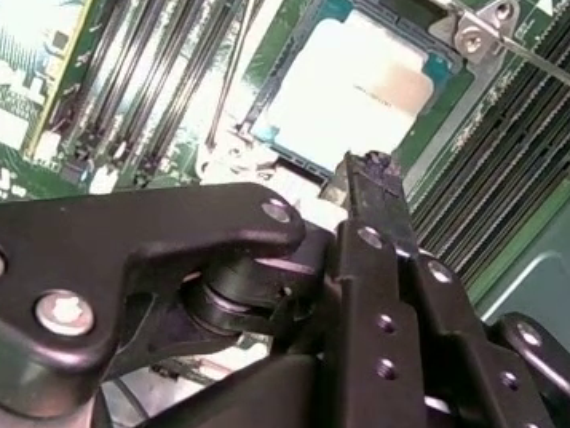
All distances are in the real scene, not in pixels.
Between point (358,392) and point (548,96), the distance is 6.4 inches.
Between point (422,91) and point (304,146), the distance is 1.7 inches.
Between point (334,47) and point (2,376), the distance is 5.9 inches.
